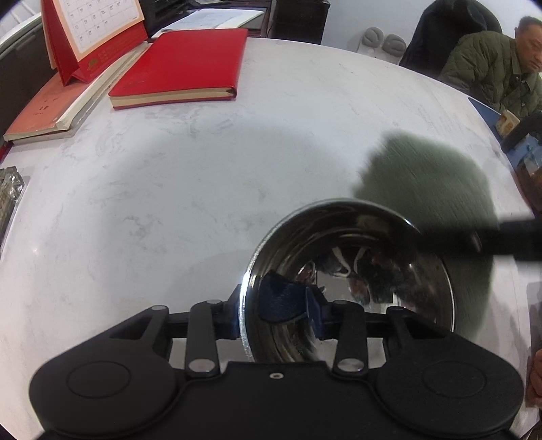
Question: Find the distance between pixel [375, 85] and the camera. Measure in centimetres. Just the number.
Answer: 34.4

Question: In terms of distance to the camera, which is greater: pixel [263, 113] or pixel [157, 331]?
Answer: pixel [263, 113]

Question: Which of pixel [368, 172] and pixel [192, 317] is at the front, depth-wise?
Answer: pixel [192, 317]

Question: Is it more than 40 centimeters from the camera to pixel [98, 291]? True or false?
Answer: False.

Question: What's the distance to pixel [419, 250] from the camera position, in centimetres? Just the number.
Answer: 13.4

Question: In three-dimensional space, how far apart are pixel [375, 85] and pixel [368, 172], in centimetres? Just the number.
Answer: 21.8

